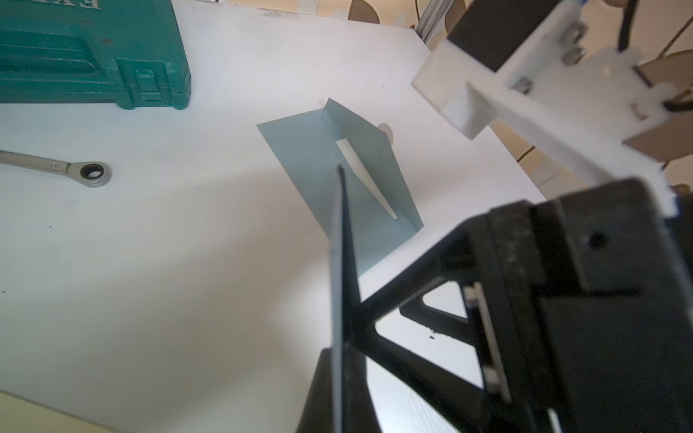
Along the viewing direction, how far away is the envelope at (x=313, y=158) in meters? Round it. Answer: 0.33
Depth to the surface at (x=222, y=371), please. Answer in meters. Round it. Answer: 0.19
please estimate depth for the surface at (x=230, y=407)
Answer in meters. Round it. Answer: 0.19
